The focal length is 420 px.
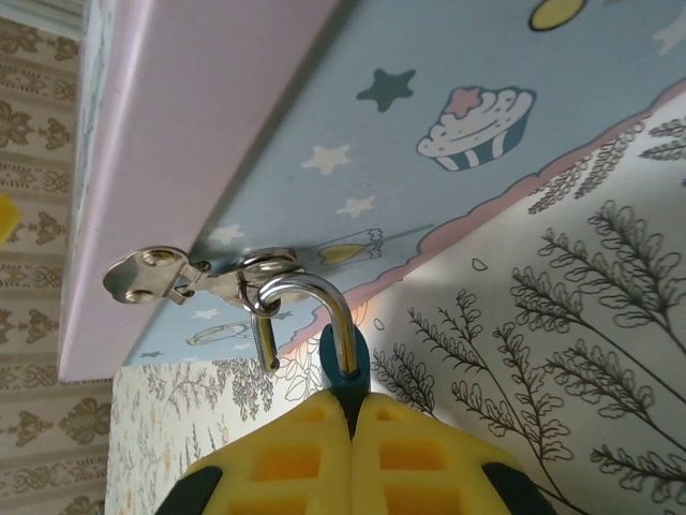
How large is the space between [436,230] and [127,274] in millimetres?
61

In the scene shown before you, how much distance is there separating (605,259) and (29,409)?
2.422 feet

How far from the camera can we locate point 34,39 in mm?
613

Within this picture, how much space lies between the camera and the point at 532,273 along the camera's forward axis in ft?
0.27

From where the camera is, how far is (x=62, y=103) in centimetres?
62.8

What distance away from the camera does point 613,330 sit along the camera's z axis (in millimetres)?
70

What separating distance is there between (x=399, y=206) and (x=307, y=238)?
1.9 centimetres

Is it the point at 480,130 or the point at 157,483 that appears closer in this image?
the point at 480,130

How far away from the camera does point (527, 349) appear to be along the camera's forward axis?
0.08 meters

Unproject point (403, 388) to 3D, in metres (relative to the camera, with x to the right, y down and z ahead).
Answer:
(0.015, 0.035, 0.110)

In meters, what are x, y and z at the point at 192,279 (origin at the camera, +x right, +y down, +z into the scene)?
(-0.030, 0.004, 0.080)

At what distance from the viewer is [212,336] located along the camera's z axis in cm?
12.3

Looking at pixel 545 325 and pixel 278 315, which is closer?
pixel 545 325

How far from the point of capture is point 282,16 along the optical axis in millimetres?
41

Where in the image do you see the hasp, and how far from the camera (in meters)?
[162, 277], 0.076 meters

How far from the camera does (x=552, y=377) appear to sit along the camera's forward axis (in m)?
0.08

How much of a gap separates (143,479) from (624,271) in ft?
1.37

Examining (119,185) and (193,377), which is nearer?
(119,185)

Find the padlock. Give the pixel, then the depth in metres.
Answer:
(341,364), 0.095 metres
